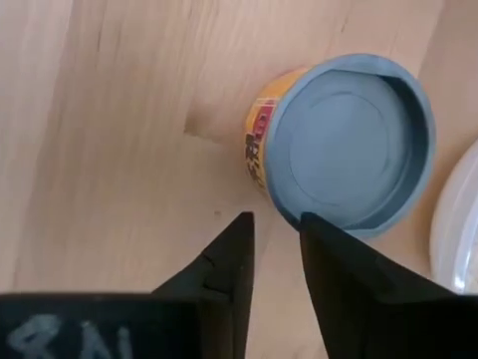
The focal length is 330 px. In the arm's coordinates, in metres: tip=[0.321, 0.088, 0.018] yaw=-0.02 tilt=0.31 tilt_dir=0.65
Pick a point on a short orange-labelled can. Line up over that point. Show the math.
Short orange-labelled can: pixel (349, 140)
Where the gripper would land: (249, 211)
Error right in the picture ≈ 0.024 m
Error up in the picture ≈ 0.031 m
Picture right, in the arm's axes = (cos(yaw), sin(yaw)) = (cos(-0.02), sin(-0.02)) = (1.000, -0.020)
Picture up, in the arm's axes = (-sin(yaw), cos(yaw)) = (0.020, 1.000)
Move = error right * picture right + error up * picture up = 0.024 * (1.000, -0.020) + 0.031 * (0.020, 1.000) = (0.025, 0.031) m
Target = tip + move = (0.321, 0.088) + (0.025, 0.031) = (0.346, 0.119) m
Length of the move = sqrt(0.025^2 + 0.031^2) = 0.040 m
Lined up to begin with (within 0.02 m)? 0.040 >= 0.02, so no
